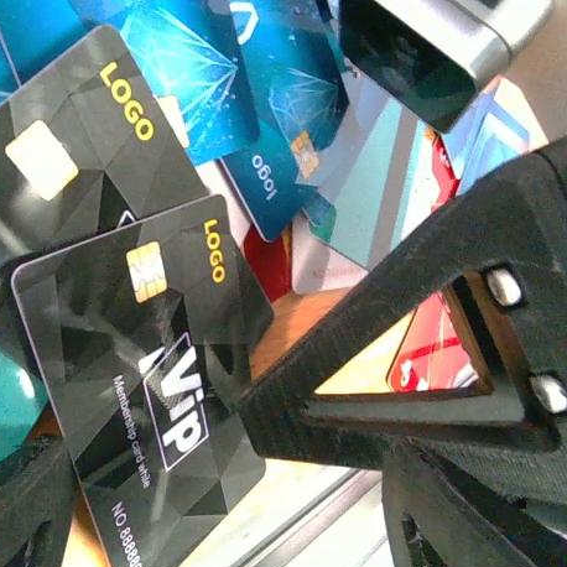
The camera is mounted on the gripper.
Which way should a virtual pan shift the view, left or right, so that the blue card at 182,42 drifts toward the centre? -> Left.
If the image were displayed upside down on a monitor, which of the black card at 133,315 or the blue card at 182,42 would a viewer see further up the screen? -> The black card.
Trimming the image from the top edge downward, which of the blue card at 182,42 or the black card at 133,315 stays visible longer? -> The black card.
